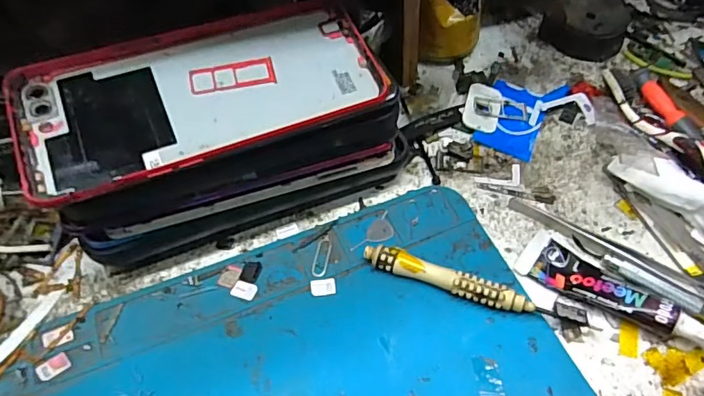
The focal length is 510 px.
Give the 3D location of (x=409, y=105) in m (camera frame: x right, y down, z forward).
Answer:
(0.043, -0.064, 0.358)

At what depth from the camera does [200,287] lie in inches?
11.22

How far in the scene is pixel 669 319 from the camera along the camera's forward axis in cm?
23.2

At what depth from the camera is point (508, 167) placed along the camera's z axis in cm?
32.2

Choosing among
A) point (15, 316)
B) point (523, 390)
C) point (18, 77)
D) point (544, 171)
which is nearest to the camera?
point (523, 390)

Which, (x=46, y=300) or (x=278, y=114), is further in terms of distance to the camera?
(x=46, y=300)

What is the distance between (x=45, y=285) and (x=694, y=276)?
353mm

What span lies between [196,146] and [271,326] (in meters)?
0.095

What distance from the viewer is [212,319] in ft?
0.892

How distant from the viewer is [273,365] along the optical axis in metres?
0.254

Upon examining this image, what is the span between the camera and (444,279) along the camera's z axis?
26.3cm

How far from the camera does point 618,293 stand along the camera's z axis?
0.251 m

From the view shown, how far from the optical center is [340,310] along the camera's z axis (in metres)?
0.269

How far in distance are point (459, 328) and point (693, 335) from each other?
0.119 meters

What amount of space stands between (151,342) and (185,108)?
11.4cm

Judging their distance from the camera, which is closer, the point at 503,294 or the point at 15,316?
the point at 503,294

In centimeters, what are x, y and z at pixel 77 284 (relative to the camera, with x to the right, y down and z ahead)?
(-13.9, 4.6, 29.3)

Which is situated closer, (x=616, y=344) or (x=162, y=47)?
(x=616, y=344)

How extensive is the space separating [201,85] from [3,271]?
147mm

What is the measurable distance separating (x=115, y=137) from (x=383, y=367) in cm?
15.8

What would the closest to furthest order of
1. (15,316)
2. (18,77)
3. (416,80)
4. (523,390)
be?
(523,390) < (18,77) < (15,316) < (416,80)

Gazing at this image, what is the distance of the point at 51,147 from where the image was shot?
0.246m

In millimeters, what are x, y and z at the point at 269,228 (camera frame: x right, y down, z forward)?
(-45, 18, 306)
